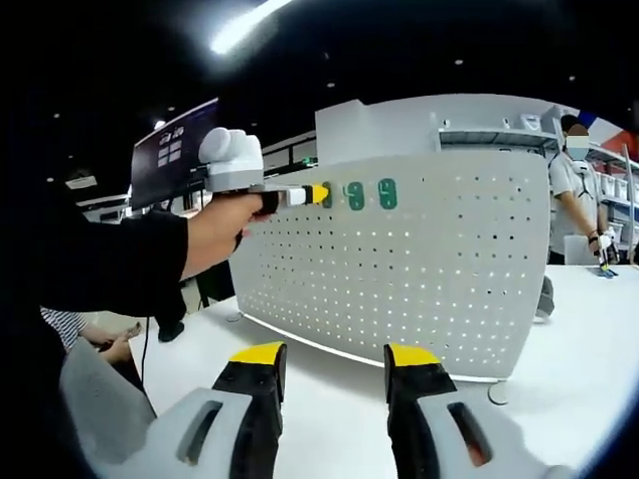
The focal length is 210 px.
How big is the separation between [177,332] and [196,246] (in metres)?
0.467

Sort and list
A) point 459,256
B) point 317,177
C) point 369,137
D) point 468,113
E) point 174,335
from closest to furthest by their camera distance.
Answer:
point 459,256
point 317,177
point 174,335
point 468,113
point 369,137

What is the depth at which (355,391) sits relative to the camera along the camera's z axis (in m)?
0.290

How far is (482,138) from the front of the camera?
1663mm

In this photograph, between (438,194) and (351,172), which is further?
(351,172)

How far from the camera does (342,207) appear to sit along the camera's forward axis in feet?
1.116

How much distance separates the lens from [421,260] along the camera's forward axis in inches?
10.96

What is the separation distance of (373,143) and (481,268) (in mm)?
2815

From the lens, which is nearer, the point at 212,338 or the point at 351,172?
the point at 351,172

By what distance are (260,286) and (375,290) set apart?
12.03 inches

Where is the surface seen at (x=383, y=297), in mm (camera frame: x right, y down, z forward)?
(103, 93, 323)

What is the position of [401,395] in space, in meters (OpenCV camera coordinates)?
(0.029, 0.058, 0.058)

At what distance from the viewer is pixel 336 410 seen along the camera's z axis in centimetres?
25.3

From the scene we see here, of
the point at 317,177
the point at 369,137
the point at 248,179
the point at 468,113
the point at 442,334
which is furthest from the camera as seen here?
the point at 369,137

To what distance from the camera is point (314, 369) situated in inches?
14.12

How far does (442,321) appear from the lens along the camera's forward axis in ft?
0.882

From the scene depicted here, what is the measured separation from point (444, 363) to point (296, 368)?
0.915 feet

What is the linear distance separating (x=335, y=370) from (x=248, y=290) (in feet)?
1.065

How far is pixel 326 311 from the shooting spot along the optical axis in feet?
1.311

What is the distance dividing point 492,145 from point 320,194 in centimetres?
279.4

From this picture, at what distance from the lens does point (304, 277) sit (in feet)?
1.362

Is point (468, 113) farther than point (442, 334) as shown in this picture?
Yes

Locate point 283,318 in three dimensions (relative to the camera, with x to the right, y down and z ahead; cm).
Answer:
(-8.9, 19.0, 48.5)
